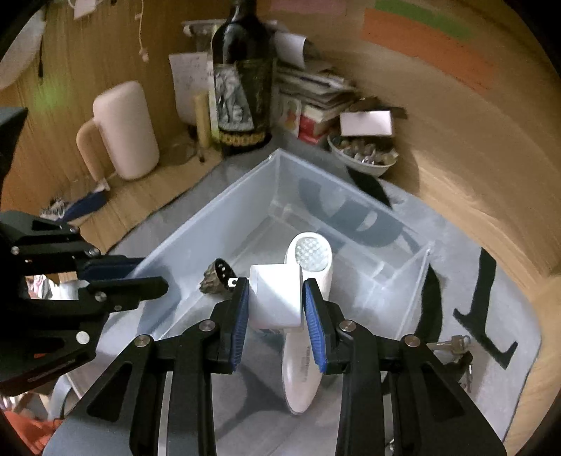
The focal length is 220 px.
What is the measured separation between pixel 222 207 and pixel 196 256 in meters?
0.04

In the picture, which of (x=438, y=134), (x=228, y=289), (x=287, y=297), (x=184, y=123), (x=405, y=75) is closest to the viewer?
(x=287, y=297)

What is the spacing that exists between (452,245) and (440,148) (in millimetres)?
149

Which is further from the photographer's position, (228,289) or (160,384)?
(228,289)

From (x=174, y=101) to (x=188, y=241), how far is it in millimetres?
329

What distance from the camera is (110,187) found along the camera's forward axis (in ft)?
0.94

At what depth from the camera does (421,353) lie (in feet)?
0.18

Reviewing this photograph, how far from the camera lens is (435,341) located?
0.16 meters

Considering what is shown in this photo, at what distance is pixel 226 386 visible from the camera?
0.14 metres

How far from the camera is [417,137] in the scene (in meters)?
0.26

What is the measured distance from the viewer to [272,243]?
0.22m

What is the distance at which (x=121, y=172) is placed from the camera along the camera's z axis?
0.907 ft

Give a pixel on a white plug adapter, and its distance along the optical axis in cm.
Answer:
(275, 298), 11.0 cm

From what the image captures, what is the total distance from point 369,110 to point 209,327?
0.29 m

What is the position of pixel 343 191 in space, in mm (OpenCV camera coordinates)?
(57, -35, 175)

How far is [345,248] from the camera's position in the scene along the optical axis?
0.22 metres

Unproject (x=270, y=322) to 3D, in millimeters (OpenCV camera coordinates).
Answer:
(-2, 46, 106)

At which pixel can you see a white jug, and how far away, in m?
(122, 130), 0.223 m

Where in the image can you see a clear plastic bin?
[245,196]

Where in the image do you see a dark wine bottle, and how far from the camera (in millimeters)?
(241, 87), 200 millimeters

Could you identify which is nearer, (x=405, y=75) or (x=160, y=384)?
(x=160, y=384)
